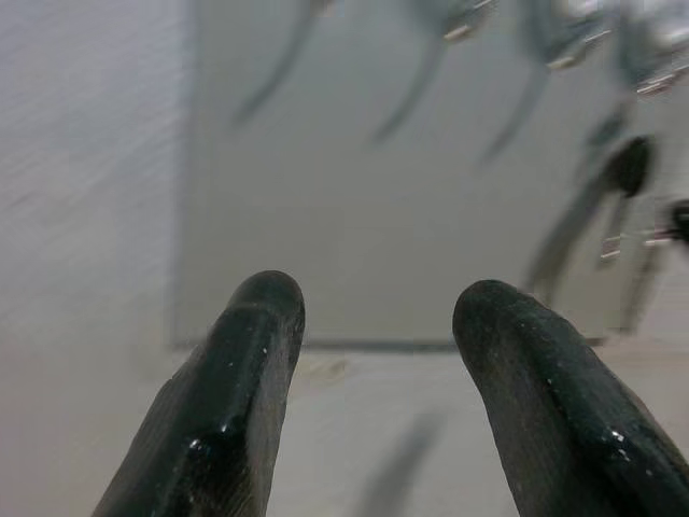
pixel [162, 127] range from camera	0.180 meters.
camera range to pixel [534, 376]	0.067 meters.
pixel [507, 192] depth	0.239 meters.
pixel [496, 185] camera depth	0.236 meters.
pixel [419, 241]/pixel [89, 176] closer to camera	Pixel [89, 176].
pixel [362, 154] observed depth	0.208 meters.
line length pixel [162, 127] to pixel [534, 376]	0.171 meters.
